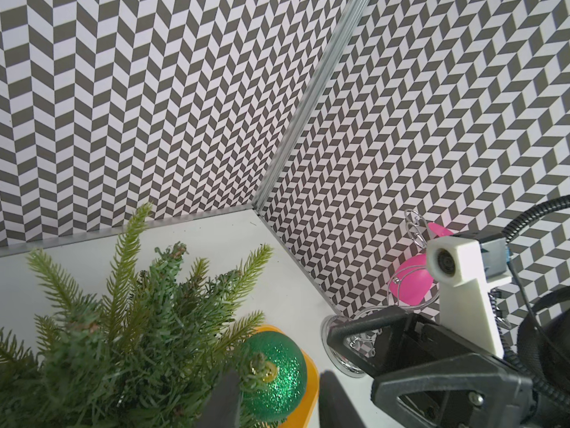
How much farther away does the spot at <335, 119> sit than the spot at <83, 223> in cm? 21.3
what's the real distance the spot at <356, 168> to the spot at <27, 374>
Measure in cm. 70.6
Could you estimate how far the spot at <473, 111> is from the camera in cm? 57.2
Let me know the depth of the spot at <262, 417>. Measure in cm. 17.8
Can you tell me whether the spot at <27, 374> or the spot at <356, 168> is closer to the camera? spot at <27, 374>
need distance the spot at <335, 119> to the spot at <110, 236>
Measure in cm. 61.4
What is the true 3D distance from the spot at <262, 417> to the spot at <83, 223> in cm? 54.1
